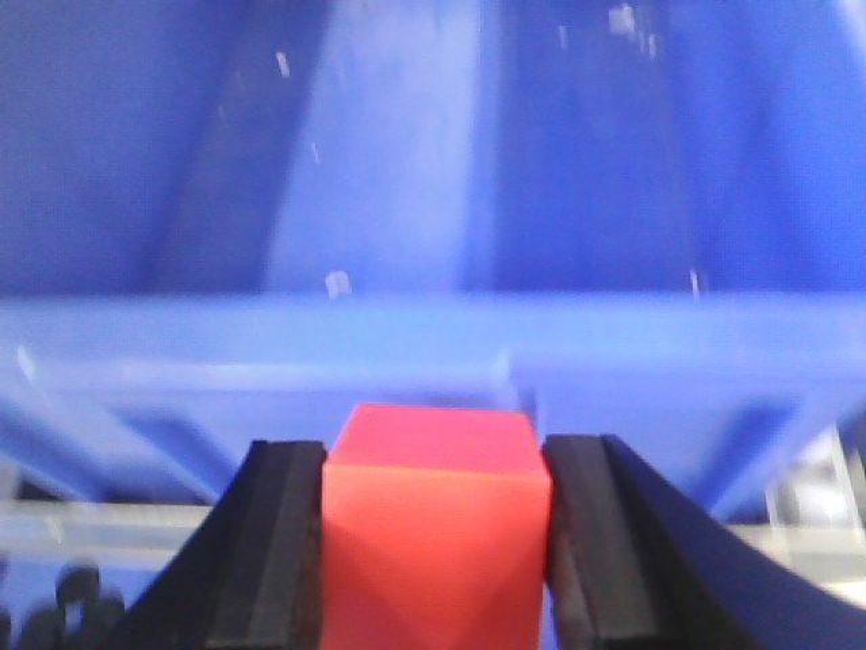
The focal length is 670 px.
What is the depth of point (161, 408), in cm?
22.8
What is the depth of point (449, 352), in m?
0.156
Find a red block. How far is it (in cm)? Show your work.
Location: (437, 493)
Edge pixels: (323, 527), (547, 529)
Size in the image = √((547 − 323)² + (529 − 527)²) = 224 px
Physical size ≈ 3.2 cm
Distance from the camera = focal length × physical size ÷ size in the image = 670 × 3.2 ÷ 224 = 9.6 cm
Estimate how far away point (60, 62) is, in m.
0.325
